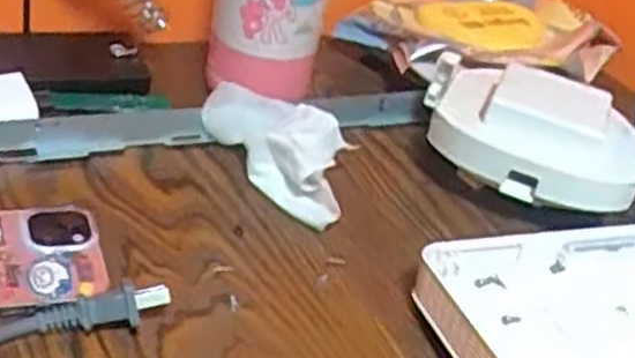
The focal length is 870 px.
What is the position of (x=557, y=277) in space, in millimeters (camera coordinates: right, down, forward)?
(122, 50, 448)

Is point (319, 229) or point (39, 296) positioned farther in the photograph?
point (319, 229)

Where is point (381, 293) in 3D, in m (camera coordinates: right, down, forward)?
(0.032, 0.058, 0.437)

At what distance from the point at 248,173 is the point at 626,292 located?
203 millimetres

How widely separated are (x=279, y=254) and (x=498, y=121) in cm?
15.1

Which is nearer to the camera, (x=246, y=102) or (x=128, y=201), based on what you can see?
(x=128, y=201)

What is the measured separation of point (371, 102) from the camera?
1.826 feet

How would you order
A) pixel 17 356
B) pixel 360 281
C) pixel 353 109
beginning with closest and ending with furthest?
pixel 17 356, pixel 360 281, pixel 353 109

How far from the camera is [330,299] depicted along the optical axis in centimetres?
42.6

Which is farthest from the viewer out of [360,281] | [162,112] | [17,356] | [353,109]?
[353,109]

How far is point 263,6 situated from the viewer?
0.487 metres

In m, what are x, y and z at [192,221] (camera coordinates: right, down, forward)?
(-0.065, 0.022, 0.446)

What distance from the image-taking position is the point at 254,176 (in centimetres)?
47.3

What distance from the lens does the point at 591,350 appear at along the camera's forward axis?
16.10 inches

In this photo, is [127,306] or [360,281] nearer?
[127,306]

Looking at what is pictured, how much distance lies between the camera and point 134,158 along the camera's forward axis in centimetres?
47.5

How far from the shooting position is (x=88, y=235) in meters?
0.405

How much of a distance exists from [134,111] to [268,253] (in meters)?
0.120

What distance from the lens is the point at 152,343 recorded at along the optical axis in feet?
1.234

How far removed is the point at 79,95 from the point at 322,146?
155 millimetres

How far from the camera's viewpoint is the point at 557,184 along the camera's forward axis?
48.6 cm

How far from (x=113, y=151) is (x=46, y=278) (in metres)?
0.113

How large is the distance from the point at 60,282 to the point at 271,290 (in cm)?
10.1
